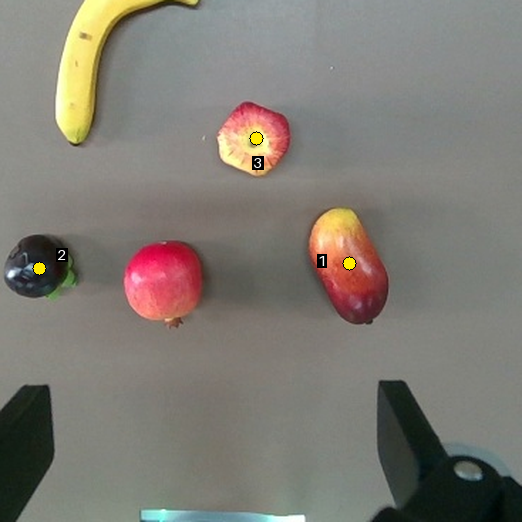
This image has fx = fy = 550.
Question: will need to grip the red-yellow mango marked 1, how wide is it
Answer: That'd be about 0.064 m.

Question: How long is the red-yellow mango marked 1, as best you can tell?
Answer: Around 0.115 m, longest side.

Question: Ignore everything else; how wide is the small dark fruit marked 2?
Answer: I'd say 0.059 m.

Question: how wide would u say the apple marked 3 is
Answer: I'd say 0.062 m.

